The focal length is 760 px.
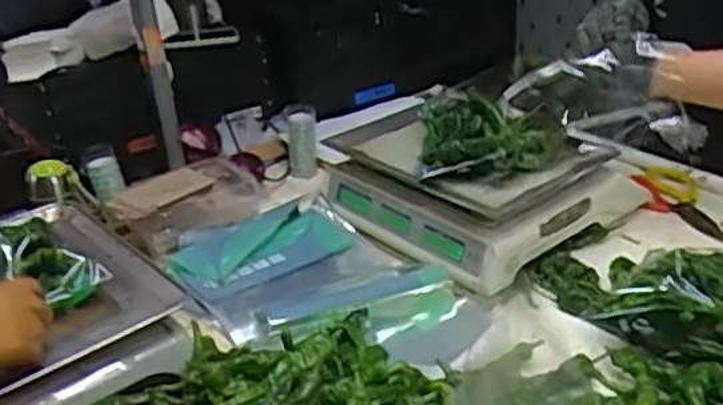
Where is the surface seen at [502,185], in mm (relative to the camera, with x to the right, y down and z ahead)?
(175, -21, 947)

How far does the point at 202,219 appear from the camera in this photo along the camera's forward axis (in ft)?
3.428

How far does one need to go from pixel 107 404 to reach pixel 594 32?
0.699m

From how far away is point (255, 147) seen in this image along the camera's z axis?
48.56 inches

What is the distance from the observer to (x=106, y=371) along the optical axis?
0.744 m

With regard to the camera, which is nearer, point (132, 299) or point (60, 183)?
point (132, 299)

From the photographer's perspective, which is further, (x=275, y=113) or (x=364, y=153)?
(x=275, y=113)

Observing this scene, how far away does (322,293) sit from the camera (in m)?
0.925

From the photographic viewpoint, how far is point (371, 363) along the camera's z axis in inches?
27.47

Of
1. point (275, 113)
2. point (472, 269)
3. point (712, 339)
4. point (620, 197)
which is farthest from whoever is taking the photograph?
point (275, 113)

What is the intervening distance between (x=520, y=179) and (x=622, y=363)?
28.1 centimetres

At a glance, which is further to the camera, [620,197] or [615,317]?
[620,197]

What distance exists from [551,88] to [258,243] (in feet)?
1.416

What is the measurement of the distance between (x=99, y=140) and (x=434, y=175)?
560mm

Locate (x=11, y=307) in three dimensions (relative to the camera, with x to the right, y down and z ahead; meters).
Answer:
(-0.328, 0.098, 0.713)

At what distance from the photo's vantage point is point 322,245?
3.343ft

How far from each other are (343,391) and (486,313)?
11.34 inches

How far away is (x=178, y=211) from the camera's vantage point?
3.374 feet

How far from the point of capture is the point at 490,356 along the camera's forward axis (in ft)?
2.708

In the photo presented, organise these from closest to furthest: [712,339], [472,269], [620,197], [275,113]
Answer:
1. [712,339]
2. [472,269]
3. [620,197]
4. [275,113]

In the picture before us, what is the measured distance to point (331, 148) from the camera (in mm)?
1083

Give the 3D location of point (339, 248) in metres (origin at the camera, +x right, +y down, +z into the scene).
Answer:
(-0.029, 0.061, 1.006)

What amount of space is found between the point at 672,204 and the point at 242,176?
0.609 meters
